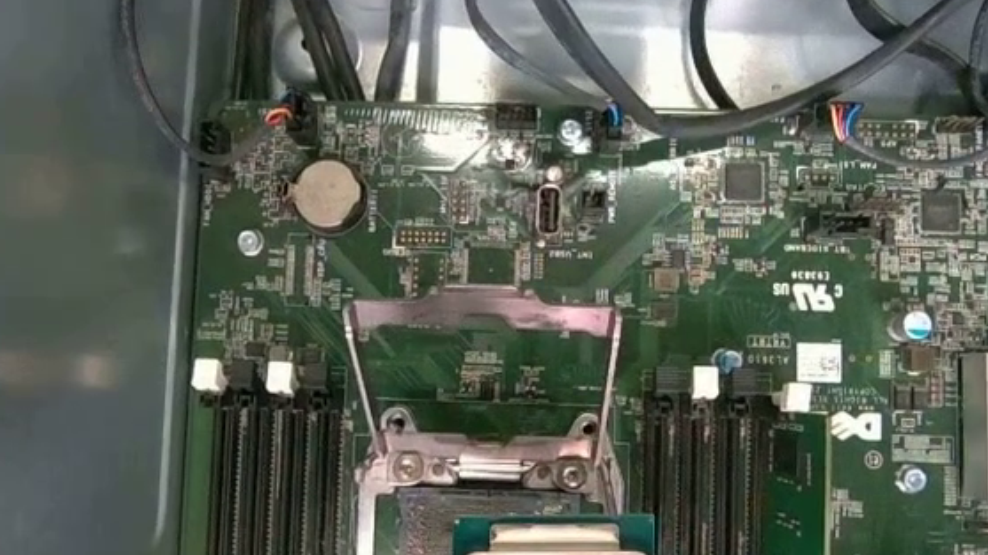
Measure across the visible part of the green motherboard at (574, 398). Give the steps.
Real span ≈ 21.9 cm
Edge pixels: (194, 398), (960, 398)
Apparent span = 960 - 194 = 766 px
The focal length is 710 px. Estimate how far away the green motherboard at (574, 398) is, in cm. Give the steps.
Distance from the camera = focal length * real span / apparent span = 710 * 21.9 / 766 = 20.3 cm
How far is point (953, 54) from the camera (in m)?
0.202
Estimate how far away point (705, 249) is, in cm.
20.7
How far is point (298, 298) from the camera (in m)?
0.208
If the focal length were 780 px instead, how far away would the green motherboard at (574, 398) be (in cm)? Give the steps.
Distance from the camera = focal length * real span / apparent span = 780 * 21.9 / 766 = 22.3 cm
